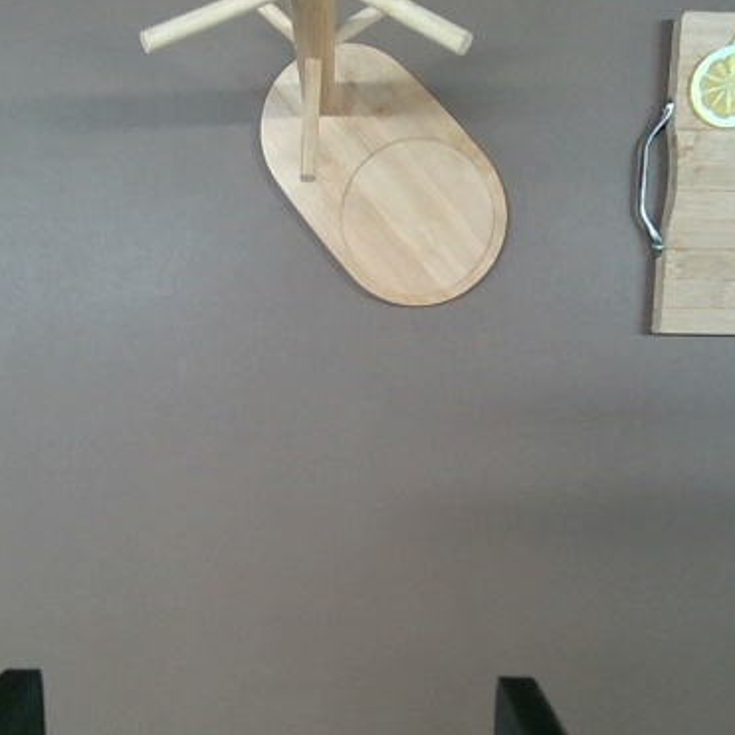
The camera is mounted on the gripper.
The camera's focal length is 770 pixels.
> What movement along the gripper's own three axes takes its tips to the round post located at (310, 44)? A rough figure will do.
Right: 0 centimeters, up: 26 centimeters, forward: 30 centimeters.
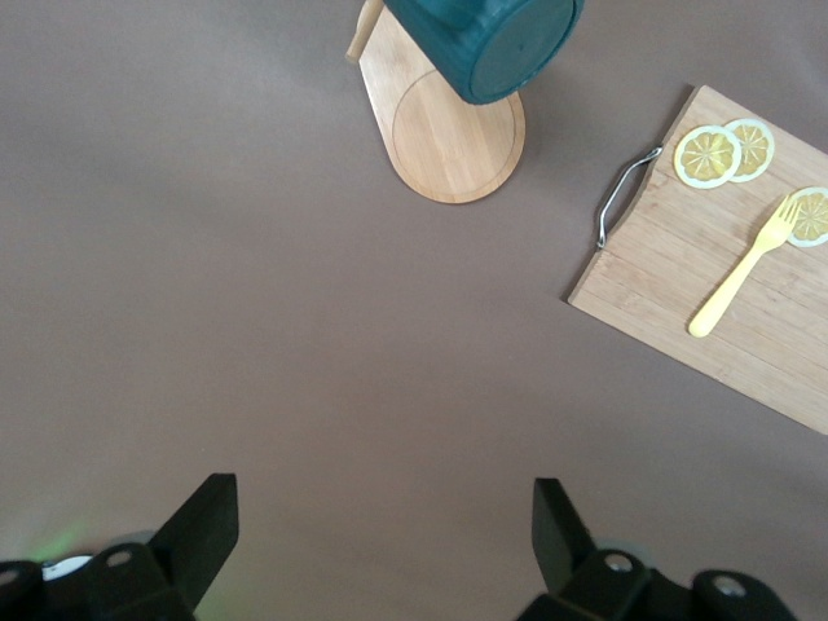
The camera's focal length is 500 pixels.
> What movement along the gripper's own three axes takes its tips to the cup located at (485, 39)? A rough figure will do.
Right: 4 centimeters, up: 18 centimeters, forward: 8 centimeters.
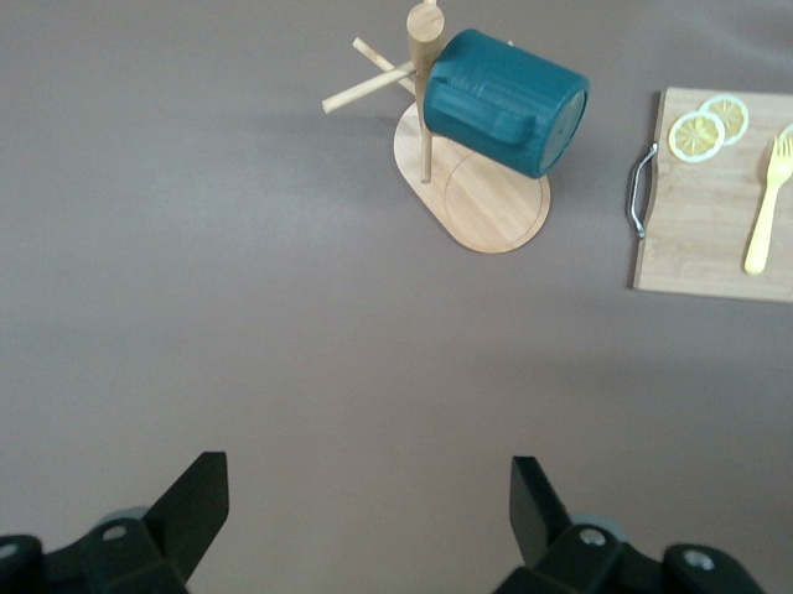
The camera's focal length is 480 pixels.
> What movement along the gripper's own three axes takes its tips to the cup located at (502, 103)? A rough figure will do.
Right: 8 centimeters, up: 18 centimeters, forward: 17 centimeters.
